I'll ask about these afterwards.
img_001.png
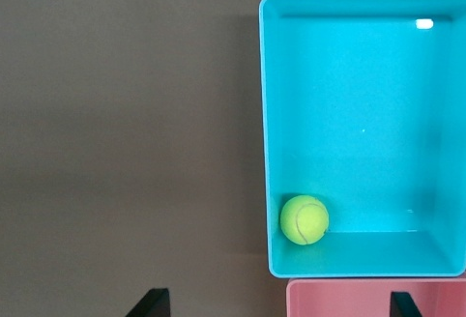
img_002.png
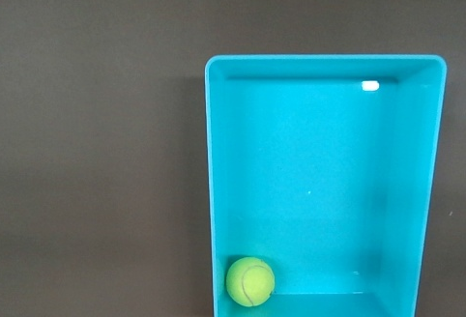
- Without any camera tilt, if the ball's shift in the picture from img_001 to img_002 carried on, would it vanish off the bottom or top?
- Bottom.
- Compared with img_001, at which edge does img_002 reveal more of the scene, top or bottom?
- Top.
